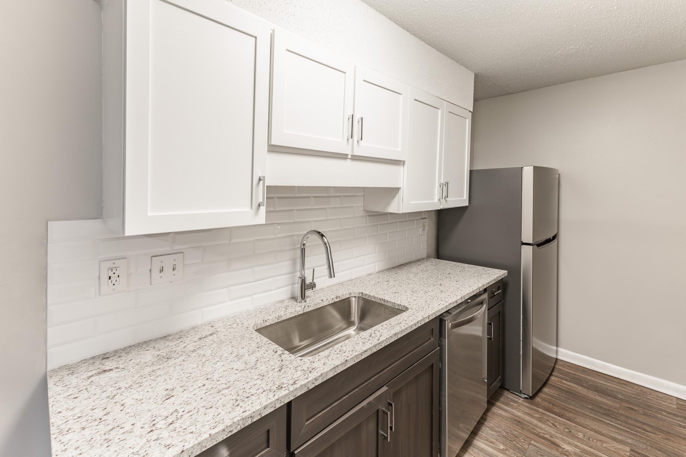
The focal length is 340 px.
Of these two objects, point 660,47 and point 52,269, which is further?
point 660,47

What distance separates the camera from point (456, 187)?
2.46 metres

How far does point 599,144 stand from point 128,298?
332 cm

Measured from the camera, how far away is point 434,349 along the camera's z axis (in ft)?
5.49

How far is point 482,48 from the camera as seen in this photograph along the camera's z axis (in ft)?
7.22

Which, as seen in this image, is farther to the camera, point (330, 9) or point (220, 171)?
point (330, 9)

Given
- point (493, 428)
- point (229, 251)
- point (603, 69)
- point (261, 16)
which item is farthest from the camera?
point (603, 69)

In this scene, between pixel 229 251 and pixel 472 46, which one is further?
pixel 472 46

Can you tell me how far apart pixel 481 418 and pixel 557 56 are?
246cm

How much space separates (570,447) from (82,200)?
2.70 meters

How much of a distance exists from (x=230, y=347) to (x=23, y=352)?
0.60 metres

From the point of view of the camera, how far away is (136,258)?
1.24 m

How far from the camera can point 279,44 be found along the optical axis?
1.27 m

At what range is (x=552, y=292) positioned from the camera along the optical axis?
2.78 meters

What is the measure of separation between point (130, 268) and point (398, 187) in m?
1.36

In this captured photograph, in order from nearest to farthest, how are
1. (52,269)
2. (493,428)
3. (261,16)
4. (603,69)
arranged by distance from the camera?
(52,269), (261,16), (493,428), (603,69)

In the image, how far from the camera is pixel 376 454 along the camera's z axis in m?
1.35

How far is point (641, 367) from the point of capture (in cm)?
262

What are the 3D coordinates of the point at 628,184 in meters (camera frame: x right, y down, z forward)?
(2.17, -0.33, 2.62)

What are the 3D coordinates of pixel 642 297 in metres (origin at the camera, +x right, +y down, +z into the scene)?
(2.26, 0.52, 2.60)

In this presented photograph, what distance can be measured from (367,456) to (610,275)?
8.29 feet

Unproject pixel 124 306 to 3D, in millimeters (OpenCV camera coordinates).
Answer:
(-776, 275, 1224)

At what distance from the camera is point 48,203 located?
107 centimetres
